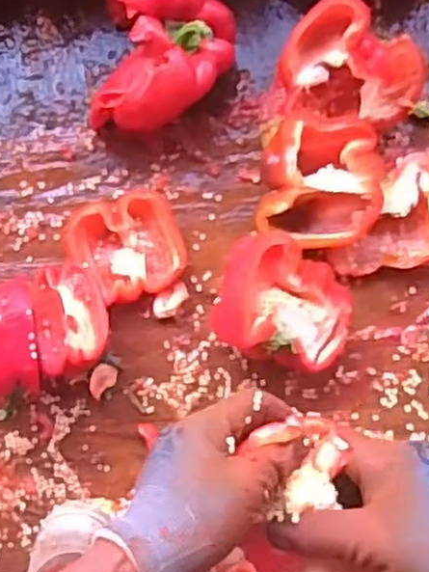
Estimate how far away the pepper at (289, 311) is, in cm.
52.5
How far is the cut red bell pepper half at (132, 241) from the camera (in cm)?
56.5
